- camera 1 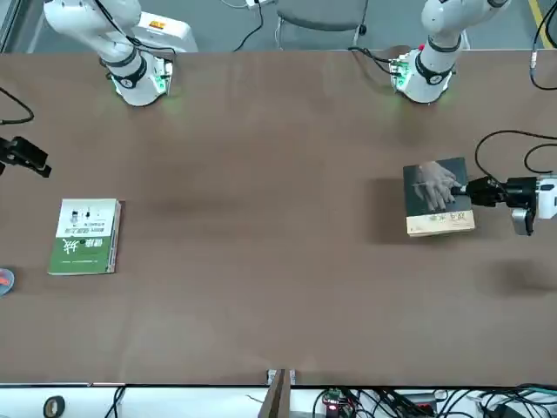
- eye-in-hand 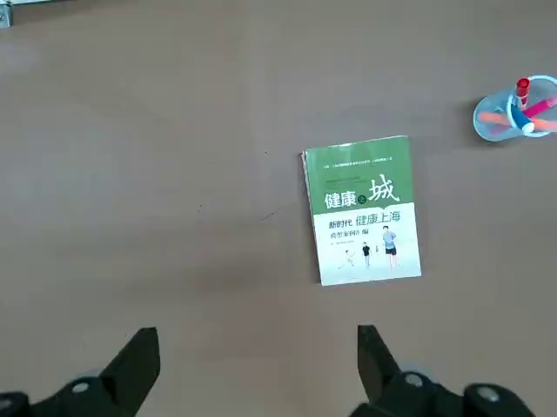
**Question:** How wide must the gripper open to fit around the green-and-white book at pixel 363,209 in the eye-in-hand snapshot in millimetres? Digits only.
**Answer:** 176

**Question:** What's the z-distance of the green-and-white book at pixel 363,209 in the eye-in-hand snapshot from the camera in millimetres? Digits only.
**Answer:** 575

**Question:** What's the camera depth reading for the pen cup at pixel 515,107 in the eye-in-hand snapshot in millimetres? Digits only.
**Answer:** 525

